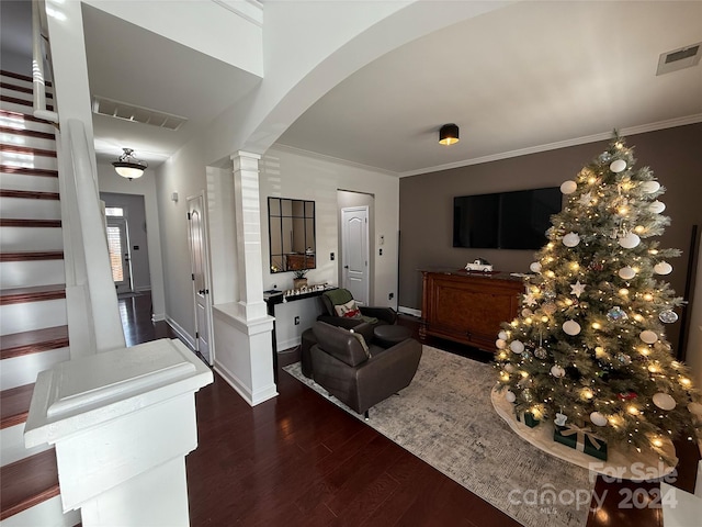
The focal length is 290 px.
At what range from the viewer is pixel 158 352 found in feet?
2.18

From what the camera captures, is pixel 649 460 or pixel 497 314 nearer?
pixel 649 460

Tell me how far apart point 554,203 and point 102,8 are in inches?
175

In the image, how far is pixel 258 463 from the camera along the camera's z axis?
2004 millimetres

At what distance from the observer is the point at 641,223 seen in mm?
1919

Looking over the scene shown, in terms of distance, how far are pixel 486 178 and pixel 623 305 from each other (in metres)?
2.84

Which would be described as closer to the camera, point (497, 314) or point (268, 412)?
point (268, 412)

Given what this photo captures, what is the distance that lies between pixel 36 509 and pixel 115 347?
1.55ft

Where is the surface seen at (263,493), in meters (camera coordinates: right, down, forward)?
(-0.54, 1.42, 1.78)

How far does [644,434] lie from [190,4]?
3.82 m

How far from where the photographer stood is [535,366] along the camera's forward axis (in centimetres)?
218

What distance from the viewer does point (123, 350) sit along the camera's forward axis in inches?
27.1

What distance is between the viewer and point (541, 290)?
7.39 ft

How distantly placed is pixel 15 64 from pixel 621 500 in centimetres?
584

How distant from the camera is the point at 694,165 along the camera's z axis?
292cm

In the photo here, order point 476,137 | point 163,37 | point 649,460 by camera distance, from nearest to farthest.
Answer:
point 163,37
point 649,460
point 476,137

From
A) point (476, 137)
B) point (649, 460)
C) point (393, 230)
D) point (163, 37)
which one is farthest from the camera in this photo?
point (393, 230)

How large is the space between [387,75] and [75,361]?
89.9 inches

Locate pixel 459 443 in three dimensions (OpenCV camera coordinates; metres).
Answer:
(0.82, 1.35, 2.18)

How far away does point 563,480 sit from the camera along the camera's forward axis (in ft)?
6.12

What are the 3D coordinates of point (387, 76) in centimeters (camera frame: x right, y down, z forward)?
(26, -134, 207)

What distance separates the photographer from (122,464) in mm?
505

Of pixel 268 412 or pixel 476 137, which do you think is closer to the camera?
pixel 268 412
